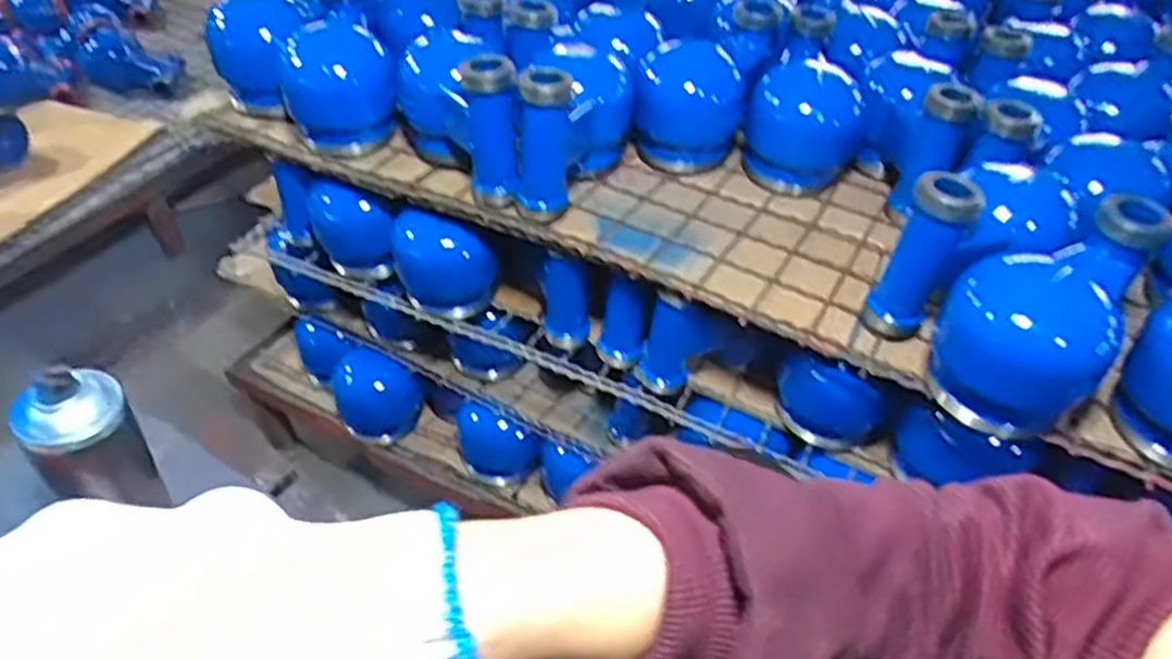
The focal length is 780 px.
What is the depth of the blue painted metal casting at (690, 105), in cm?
70.2
